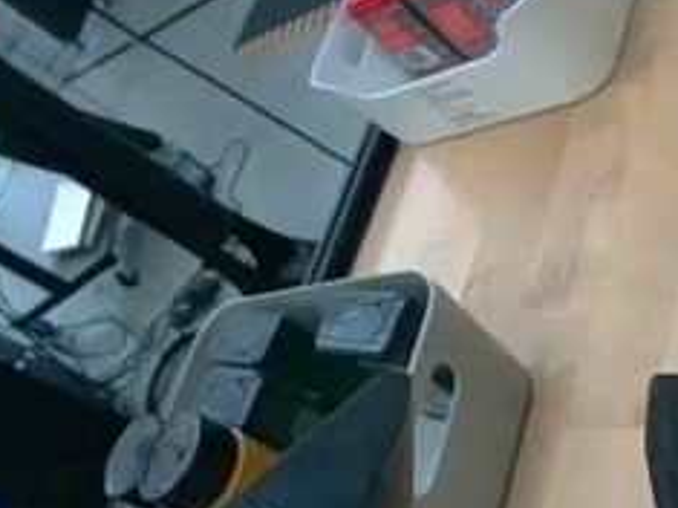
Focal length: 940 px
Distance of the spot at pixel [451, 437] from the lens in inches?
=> 15.9 in
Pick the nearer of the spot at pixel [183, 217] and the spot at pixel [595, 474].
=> the spot at pixel [595, 474]
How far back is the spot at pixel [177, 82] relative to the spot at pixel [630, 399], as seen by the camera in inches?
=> 140.4 in
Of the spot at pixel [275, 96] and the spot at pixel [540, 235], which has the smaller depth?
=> the spot at pixel [540, 235]
